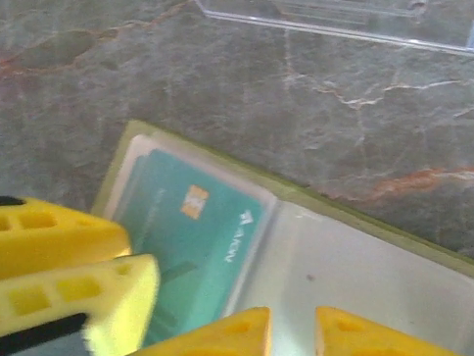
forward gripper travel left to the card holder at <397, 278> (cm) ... 2.0
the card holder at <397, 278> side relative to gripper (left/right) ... right
